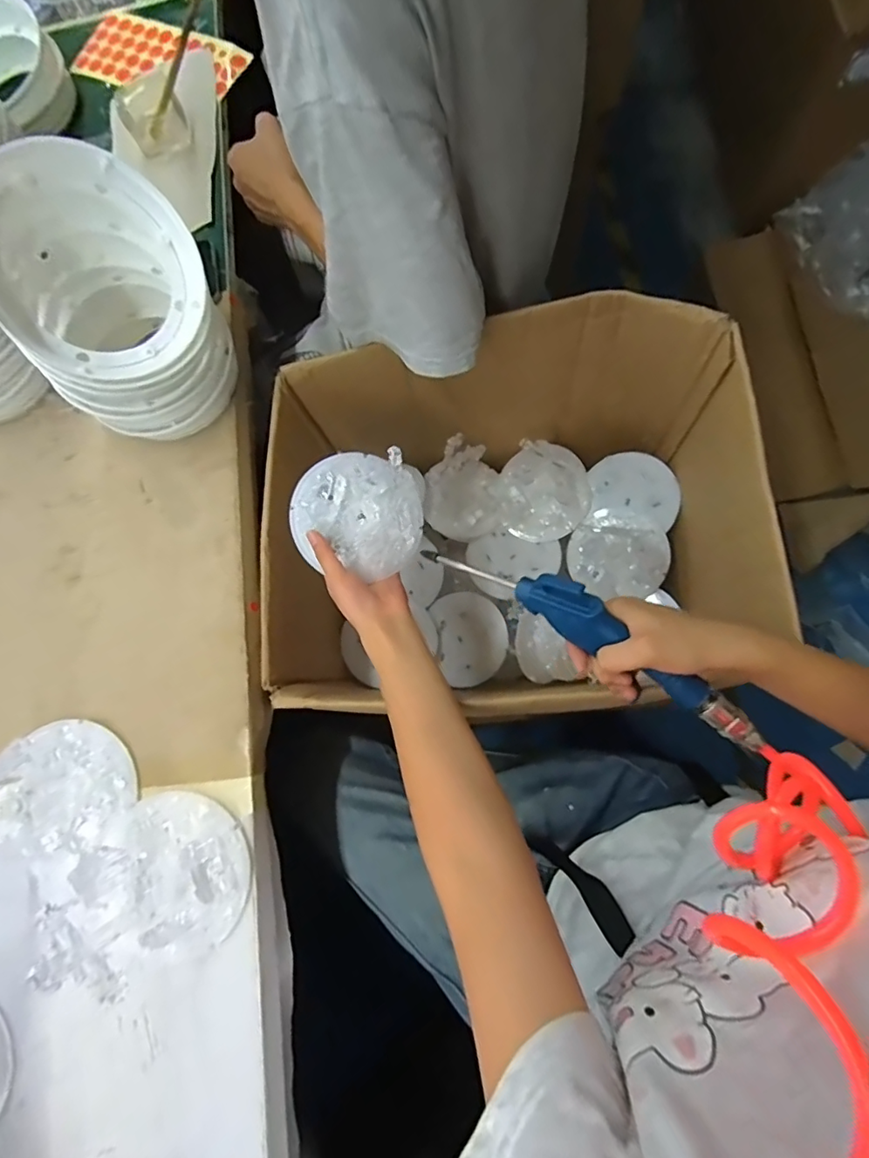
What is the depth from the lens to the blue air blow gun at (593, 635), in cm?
39.9
